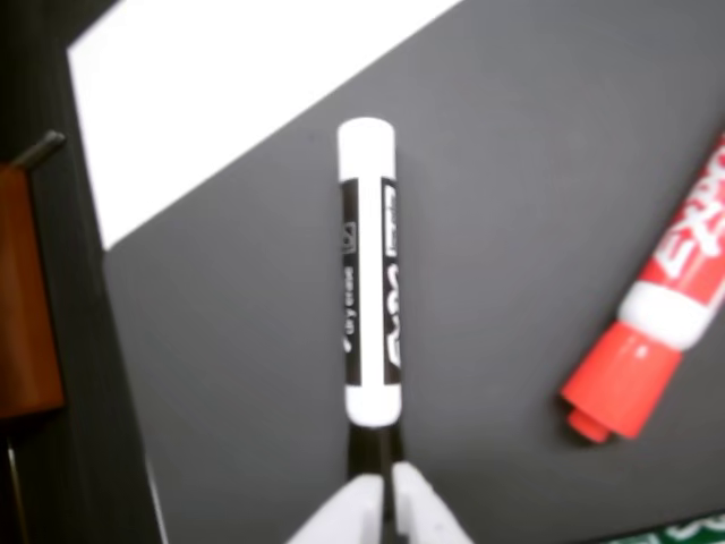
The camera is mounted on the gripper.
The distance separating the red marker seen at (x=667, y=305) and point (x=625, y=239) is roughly three centimetres.
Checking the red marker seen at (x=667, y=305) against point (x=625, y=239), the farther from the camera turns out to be point (x=625, y=239).
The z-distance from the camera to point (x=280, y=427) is fifteen centimetres.
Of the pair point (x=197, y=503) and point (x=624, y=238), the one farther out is point (x=197, y=503).
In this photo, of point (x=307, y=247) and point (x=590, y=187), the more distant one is point (x=307, y=247).
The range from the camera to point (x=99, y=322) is twenty-two centimetres.
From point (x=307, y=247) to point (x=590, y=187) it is ten centimetres.
